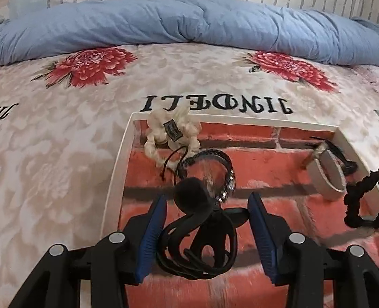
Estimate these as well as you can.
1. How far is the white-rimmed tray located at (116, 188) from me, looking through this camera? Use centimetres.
About 19.8 cm.
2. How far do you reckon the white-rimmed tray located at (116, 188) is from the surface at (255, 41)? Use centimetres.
It comes to 62.7 cm.
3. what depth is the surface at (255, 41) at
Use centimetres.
Maybe 58.9 cm.
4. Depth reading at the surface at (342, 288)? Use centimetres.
The surface at (342, 288) sits about 4.8 cm away.
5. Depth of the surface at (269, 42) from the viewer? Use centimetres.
58.9 cm from the camera.
